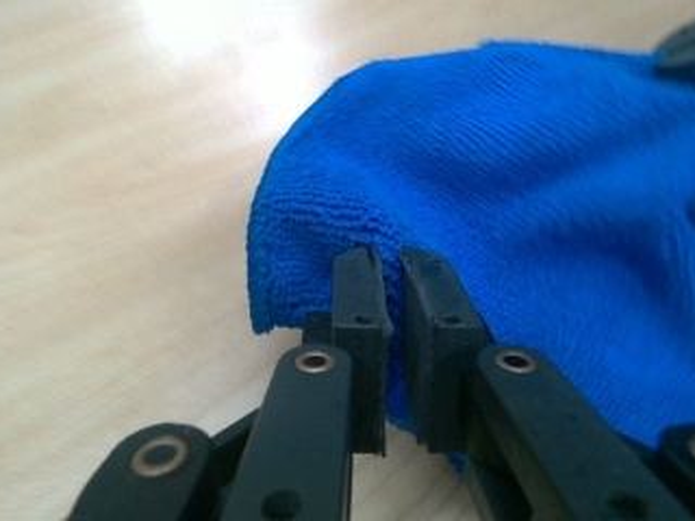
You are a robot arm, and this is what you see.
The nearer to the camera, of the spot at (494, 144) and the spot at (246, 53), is the spot at (494, 144).
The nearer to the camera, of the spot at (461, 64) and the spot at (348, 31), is the spot at (461, 64).
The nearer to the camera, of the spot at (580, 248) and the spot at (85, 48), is the spot at (580, 248).
